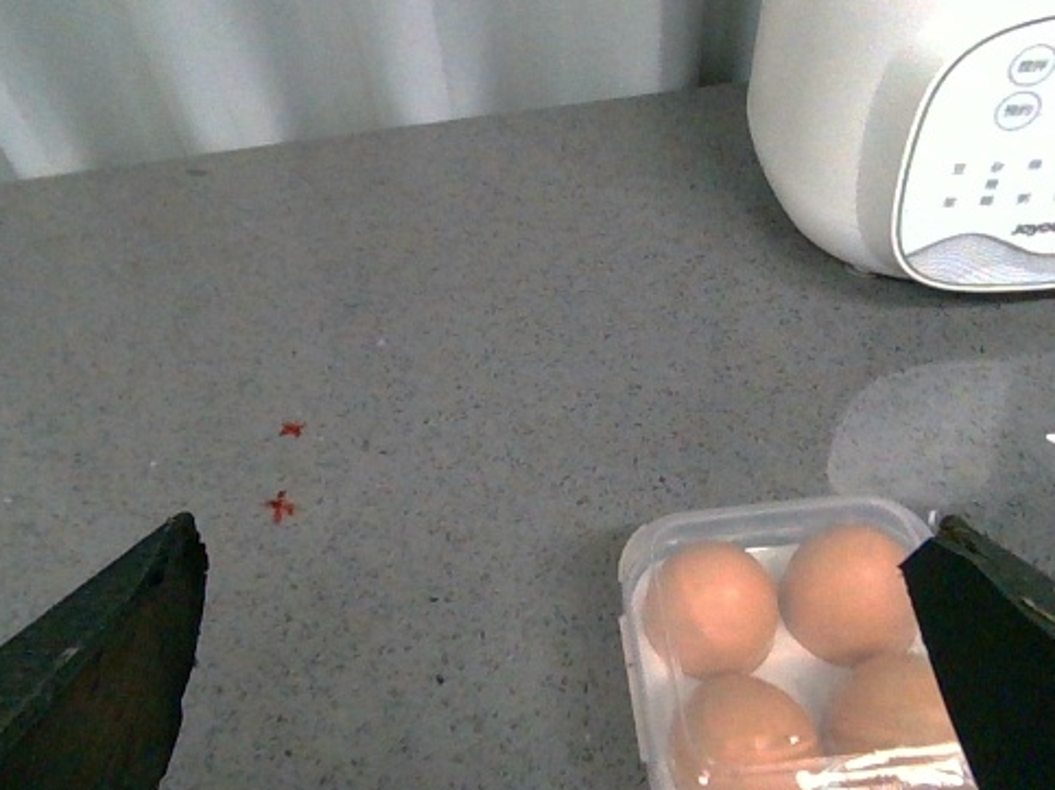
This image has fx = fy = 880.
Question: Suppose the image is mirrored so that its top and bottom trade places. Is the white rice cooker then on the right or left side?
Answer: Right

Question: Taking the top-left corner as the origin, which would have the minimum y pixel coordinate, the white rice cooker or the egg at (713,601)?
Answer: The white rice cooker

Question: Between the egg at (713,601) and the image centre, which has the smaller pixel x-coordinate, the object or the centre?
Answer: The centre

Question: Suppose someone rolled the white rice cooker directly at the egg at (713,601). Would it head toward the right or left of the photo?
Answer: Left

